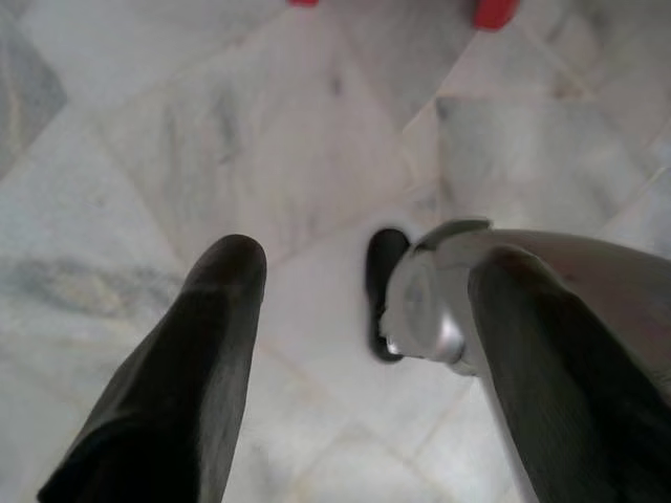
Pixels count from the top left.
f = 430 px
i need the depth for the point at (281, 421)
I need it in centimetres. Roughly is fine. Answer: About 65cm.
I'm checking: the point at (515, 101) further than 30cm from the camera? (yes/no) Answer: Yes.
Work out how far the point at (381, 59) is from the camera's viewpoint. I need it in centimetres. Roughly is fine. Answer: About 63cm.
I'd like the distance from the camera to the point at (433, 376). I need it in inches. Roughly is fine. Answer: About 26in.
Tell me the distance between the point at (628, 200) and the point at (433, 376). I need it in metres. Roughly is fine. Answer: About 0.40m.
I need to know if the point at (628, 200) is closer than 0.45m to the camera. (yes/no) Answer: No.
